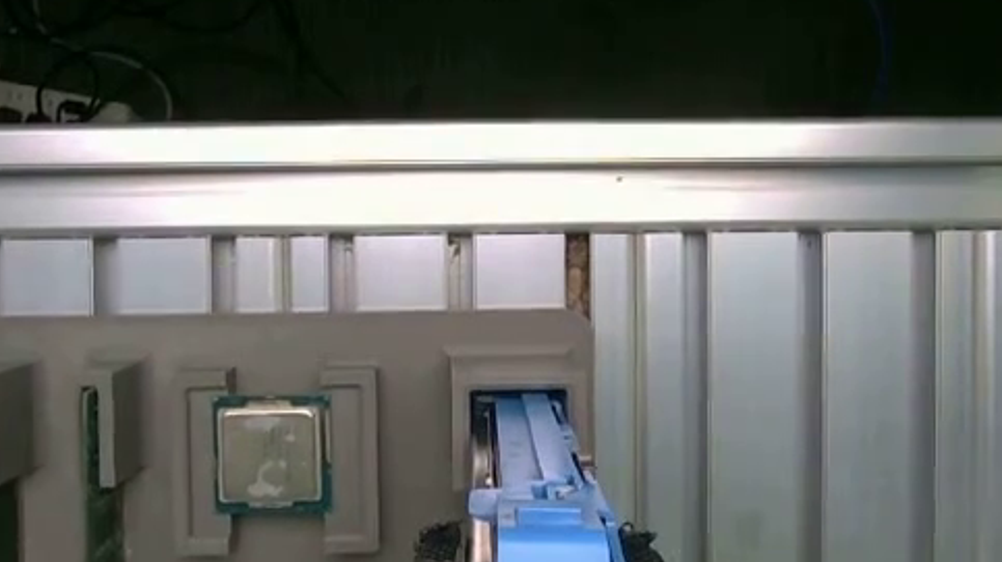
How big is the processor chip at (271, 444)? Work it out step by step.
Actual size ≈ 3.5 cm
Opposite edges: (270, 397), (273, 509)
Apparent size = sqrt((273 - 270)^2 + (509 - 397)^2) = 112 px
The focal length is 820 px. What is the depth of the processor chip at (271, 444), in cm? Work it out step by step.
Depth = focal length * actual size / apparent size = 820 * 3.5 / 112 = 25.6 cm
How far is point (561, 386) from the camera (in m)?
0.247
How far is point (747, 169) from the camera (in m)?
0.279
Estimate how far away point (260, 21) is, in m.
1.098
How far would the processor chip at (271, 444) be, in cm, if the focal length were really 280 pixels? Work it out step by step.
Depth = focal length * actual size / apparent size = 280 * 3.5 / 112 = 8.8 cm
